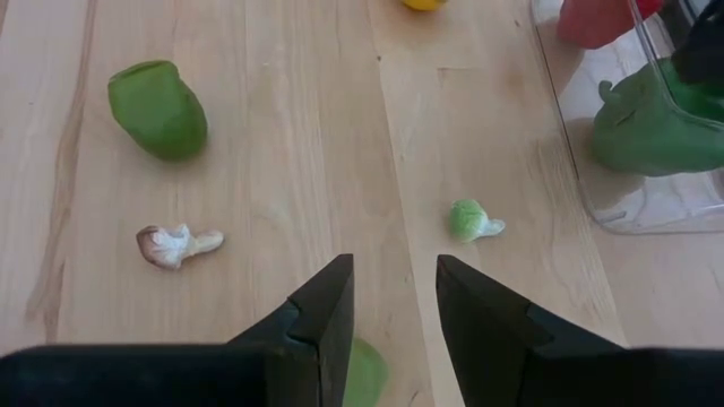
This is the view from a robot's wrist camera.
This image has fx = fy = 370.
what is distance of pixel (543, 36) to the camera
Measure in millimeters. Roughly is fine. Format: JSON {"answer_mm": 321}
Is pixel (179, 51) nearer to the camera than the small mushroom @ (177, 244), or the other way round? Format: JSON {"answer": "small mushroom @ (177, 244)"}
How far does pixel (515, 302) lie from the point of view of this shot, in millimeters? Roughly is fine. Format: JSON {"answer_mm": 74}
